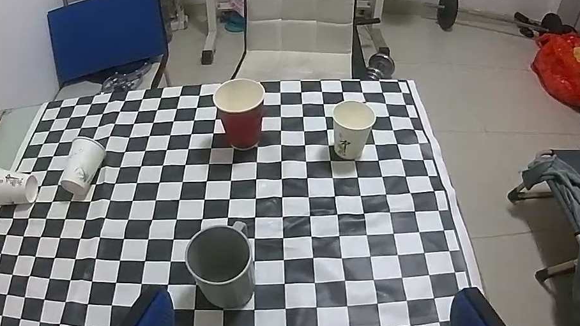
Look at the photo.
- Suppose the picture is drawn on a screen starting at its top row. Which shows up first, the grey mug or the red cup at <241, 114>?
Options: the grey mug | the red cup
- the red cup
- If a divider were set up midway between the grey mug and the white paper cup at <352, 130>, which compartment would the white paper cup at <352, 130> end up in, from the camera's view: right or left?
Options: left | right
- right
- Looking from the camera, where would a wedge on the white paper cup at <352, 130> stop it from drifting sideways into the grey mug, right or left?
Options: left | right
- left
- Pushing a blind up over this picture from the bottom, which disappears first: the white paper cup at <352, 130> or the grey mug?
Options: the white paper cup | the grey mug
- the grey mug
